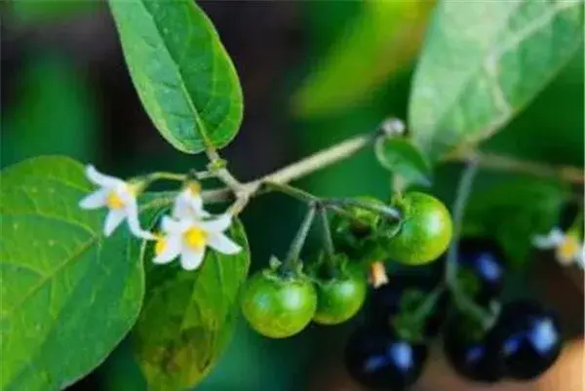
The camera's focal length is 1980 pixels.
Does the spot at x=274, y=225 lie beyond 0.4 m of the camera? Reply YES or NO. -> NO
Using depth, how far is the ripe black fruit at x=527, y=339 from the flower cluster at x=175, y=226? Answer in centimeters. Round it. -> That's roughly 6 cm.
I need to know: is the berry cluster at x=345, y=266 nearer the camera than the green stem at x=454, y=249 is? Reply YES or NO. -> YES
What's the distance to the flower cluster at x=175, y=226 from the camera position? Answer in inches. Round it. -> Approximately 7 in.
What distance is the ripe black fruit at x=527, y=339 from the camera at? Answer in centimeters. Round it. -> Roughly 22 cm.
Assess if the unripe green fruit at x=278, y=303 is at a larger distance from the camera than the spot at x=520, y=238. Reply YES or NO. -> NO
